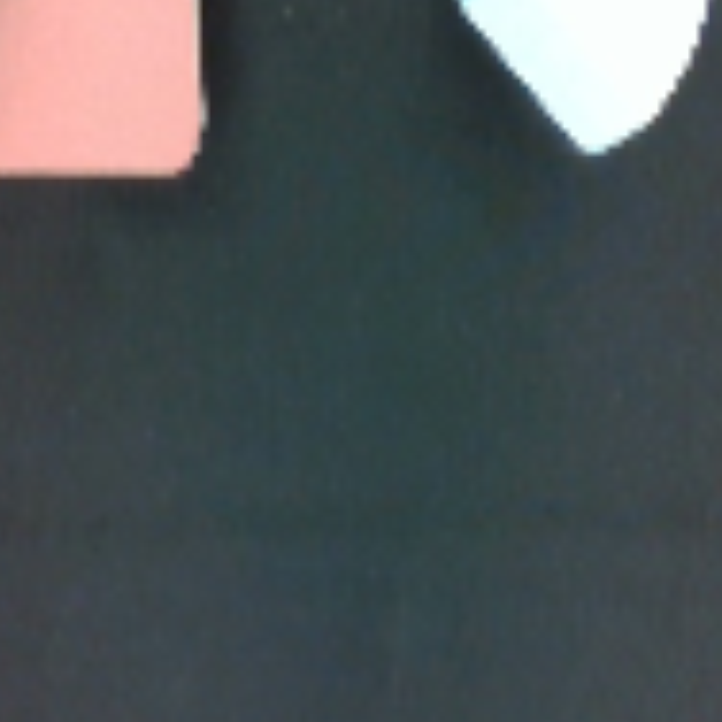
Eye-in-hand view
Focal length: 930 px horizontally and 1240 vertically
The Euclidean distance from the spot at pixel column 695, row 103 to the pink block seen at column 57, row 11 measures 0.190 m.
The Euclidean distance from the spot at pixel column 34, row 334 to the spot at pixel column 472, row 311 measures 0.146 m.
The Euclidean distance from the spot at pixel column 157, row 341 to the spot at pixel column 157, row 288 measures 0.014 m.
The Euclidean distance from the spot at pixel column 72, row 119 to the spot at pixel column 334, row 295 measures 0.097 m.
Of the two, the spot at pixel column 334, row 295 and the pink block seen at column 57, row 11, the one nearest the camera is the pink block seen at column 57, row 11.
